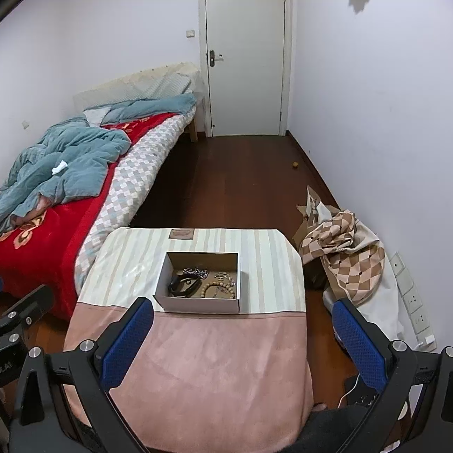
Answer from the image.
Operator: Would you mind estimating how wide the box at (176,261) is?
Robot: ~19.7 cm.
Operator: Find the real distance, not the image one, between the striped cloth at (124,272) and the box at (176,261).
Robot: ~16.9 cm.
